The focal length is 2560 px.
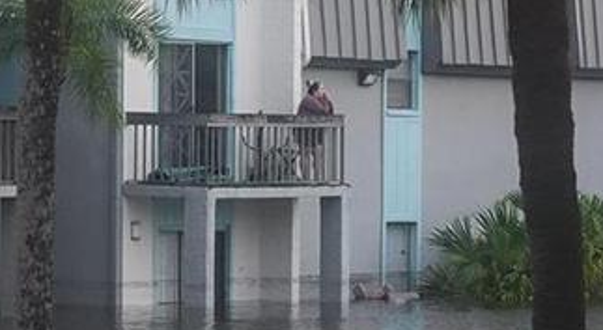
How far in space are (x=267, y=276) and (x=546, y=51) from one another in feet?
106

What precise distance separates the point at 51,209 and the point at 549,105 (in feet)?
9.02

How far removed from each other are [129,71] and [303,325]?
5184 millimetres

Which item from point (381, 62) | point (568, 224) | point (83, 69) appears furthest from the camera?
point (381, 62)

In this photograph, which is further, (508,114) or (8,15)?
(508,114)

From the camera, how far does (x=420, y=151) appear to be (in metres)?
47.8

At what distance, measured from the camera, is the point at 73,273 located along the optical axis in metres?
42.0

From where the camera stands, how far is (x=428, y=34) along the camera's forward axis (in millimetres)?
46905

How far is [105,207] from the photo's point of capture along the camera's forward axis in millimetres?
41340

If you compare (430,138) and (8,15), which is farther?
(430,138)

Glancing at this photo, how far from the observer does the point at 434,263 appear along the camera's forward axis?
47859 mm

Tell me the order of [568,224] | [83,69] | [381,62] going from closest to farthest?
[568,224], [83,69], [381,62]

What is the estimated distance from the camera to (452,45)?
47084mm

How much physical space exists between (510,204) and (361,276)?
318 centimetres

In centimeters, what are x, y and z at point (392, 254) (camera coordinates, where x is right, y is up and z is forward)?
(171, -167, 4762)

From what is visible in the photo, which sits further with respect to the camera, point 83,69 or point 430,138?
point 430,138

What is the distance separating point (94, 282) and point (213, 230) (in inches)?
84.5

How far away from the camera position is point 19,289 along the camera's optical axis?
1277 centimetres

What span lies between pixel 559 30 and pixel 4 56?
2843 cm

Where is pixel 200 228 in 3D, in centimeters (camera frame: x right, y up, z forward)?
(-161, -101, 4079)

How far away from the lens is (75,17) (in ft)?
123

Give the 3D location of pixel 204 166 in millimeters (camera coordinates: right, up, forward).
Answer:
(-1559, -30, 41086)

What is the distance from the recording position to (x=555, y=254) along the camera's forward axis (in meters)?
11.6
